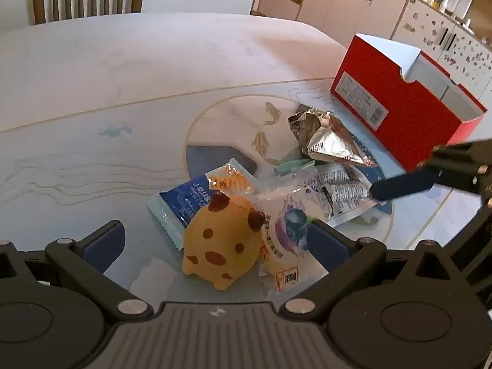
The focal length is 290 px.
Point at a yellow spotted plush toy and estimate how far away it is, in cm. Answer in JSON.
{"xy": [221, 246], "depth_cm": 16.1}
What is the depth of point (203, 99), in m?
0.37
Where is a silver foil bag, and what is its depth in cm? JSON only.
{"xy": [324, 139], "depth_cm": 27.2}
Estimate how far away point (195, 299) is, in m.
0.19
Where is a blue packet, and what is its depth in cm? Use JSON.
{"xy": [187, 202], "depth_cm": 23.1}
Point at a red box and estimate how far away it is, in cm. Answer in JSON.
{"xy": [399, 103], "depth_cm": 33.1}
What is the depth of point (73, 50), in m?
0.41
